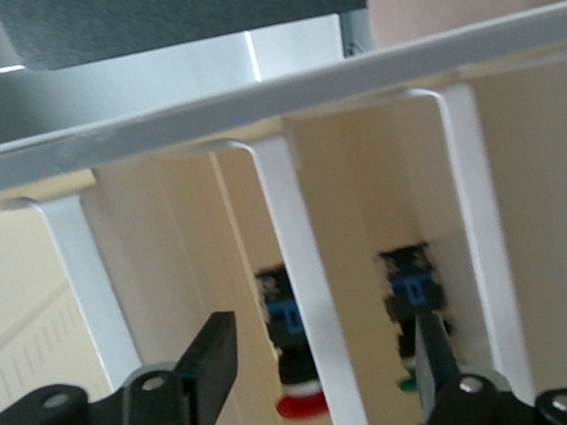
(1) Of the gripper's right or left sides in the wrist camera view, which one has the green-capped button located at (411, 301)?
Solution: right
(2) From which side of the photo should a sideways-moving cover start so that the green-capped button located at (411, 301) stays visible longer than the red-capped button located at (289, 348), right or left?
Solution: left
